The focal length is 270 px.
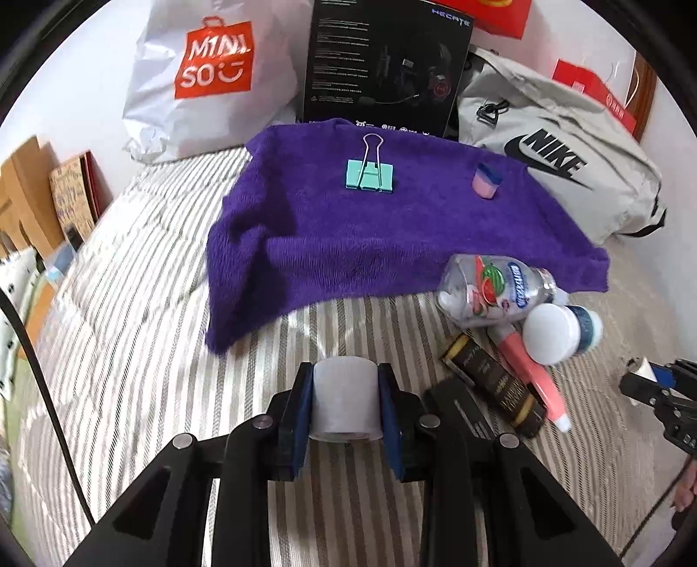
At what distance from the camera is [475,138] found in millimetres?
310

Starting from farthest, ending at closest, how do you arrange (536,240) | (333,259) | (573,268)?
(536,240) → (573,268) → (333,259)

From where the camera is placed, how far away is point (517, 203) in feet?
0.852

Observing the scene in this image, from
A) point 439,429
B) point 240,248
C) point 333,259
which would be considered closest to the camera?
point 439,429

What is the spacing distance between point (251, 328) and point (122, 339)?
9.0cm

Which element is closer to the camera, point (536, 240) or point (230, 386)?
point (230, 386)

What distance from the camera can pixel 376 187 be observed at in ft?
0.718

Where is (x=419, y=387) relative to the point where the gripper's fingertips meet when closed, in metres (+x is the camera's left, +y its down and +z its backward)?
(-0.039, 0.009, 0.002)

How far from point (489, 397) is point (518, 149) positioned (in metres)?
0.344

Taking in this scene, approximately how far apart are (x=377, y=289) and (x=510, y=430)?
0.113 m

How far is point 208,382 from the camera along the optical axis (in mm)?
118

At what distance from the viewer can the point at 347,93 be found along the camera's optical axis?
10.70 inches

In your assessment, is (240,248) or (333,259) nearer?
(240,248)

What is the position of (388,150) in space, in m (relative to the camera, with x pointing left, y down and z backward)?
(-0.050, -0.172, -0.265)

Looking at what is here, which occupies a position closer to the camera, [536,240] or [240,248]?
[240,248]

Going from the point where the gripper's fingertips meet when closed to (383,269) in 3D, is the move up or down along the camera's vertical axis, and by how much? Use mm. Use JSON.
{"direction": "up", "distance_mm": 52}

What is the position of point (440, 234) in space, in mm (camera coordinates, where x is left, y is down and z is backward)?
(-76, -54, -197)

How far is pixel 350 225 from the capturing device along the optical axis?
19.1cm

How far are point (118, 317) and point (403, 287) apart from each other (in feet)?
0.615

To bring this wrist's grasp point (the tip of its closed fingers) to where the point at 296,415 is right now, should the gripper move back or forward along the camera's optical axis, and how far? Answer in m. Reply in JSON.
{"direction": "back", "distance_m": 0.048}

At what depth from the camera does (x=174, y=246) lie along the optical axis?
171 mm

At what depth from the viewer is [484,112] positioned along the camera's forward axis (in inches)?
10.83

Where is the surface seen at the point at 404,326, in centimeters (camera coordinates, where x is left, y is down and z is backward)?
(-3.4, 1.4, -15.0)

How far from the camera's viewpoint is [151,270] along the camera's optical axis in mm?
155

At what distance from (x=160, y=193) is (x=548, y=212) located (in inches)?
17.04

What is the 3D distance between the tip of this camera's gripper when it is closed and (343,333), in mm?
22
